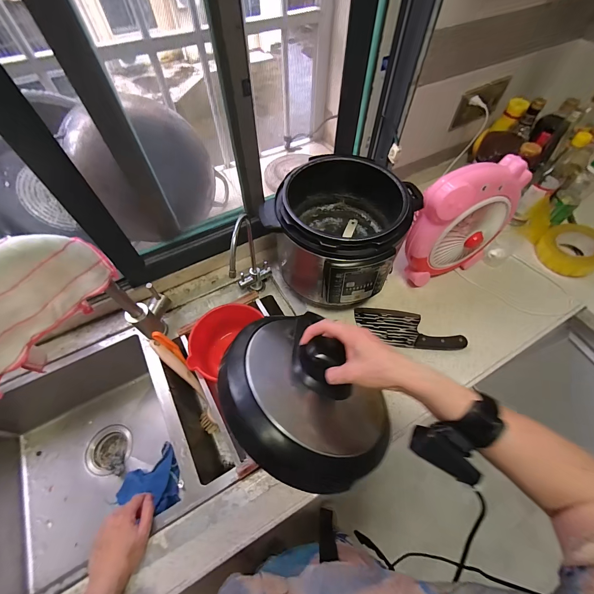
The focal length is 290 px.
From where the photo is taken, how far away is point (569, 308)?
73.0cm

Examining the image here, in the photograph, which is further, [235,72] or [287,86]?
[287,86]

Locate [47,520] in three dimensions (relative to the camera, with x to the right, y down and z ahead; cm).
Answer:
(-54.7, 49.1, 62.7)

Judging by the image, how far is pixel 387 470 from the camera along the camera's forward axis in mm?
1198

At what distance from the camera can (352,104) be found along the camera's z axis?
23.52 inches

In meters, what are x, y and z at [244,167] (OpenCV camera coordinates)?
(-0.110, -0.275, 0.605)

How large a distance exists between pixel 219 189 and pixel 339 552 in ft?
2.942

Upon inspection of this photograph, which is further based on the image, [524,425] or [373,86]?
[373,86]

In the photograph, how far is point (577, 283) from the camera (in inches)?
31.62

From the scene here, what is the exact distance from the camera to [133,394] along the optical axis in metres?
0.778

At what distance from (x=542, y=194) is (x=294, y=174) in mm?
686

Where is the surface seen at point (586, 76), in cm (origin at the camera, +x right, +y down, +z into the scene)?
(82.0, -62.5, 80.9)

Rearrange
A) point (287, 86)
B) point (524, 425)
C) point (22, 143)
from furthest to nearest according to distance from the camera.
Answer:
point (287, 86) → point (22, 143) → point (524, 425)

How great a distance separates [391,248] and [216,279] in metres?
0.442

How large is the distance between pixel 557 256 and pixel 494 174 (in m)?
0.488

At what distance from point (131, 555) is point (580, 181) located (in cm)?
136.4

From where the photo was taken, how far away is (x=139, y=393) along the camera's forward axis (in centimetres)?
77.9

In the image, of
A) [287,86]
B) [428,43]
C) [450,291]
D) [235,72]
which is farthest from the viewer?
[287,86]

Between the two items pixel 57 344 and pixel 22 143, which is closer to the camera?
pixel 22 143

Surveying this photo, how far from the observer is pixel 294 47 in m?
0.798

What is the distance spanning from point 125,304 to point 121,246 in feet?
0.388

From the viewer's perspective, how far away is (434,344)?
0.640 metres

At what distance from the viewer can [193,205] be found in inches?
26.88
